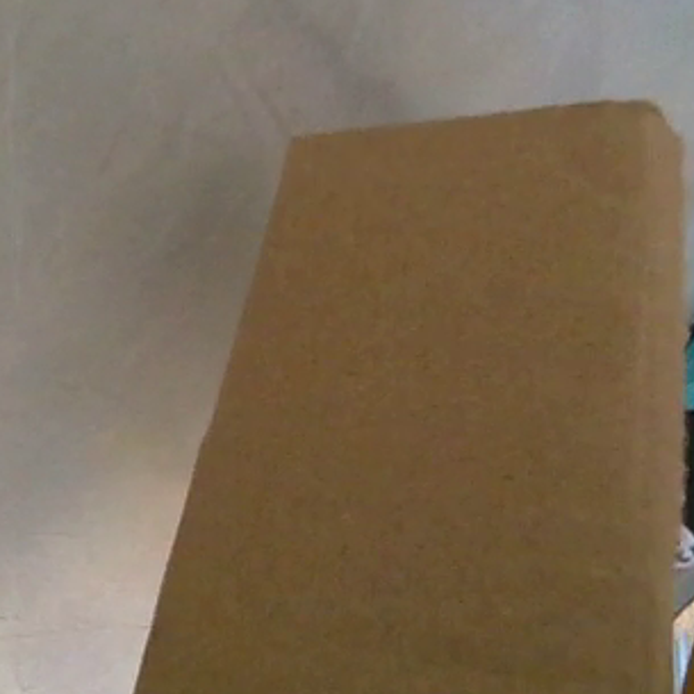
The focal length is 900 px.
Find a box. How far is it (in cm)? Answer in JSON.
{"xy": [451, 506], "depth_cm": 8.5}
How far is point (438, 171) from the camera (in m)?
0.106
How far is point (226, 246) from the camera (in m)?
0.156
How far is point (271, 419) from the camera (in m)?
0.095
